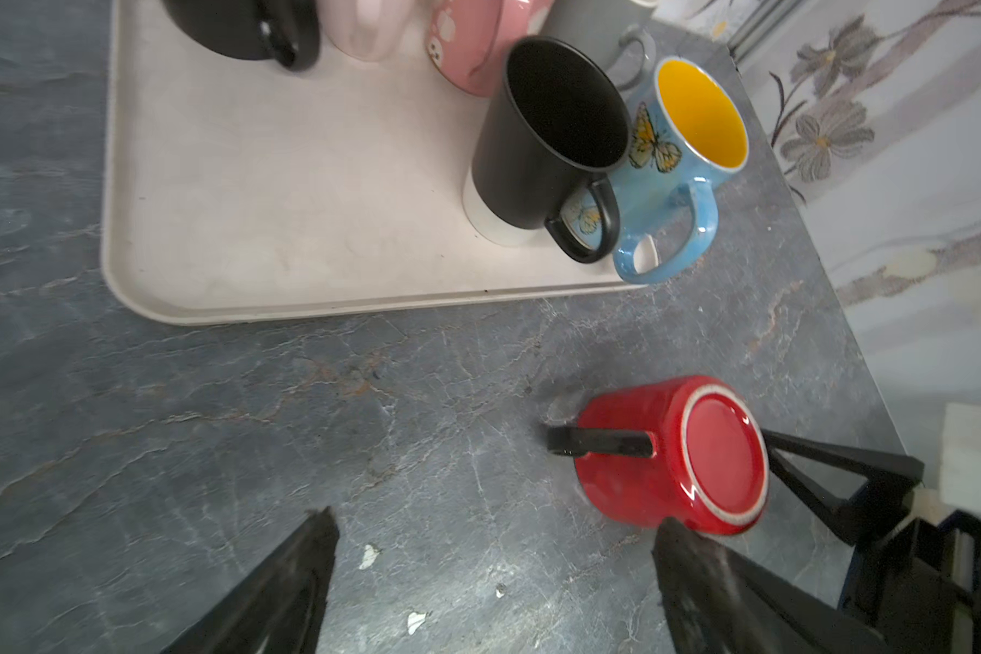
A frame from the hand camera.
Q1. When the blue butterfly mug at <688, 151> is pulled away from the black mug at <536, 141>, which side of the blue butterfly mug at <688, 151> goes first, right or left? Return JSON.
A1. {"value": "right"}

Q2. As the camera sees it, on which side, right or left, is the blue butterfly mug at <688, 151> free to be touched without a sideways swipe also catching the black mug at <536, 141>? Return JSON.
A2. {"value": "right"}

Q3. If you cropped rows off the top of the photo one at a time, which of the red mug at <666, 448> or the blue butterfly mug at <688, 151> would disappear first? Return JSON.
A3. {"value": "the blue butterfly mug"}

